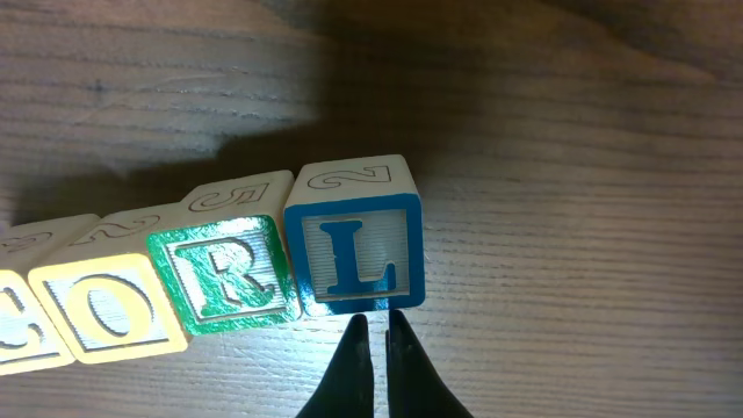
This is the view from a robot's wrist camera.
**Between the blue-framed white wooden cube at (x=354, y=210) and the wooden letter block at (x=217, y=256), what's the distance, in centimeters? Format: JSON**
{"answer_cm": 3.2}

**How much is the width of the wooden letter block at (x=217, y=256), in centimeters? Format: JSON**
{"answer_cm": 3.0}

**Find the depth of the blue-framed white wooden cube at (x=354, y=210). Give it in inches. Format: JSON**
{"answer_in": 3.2}

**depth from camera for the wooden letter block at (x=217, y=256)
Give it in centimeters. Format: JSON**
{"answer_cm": 8.4}

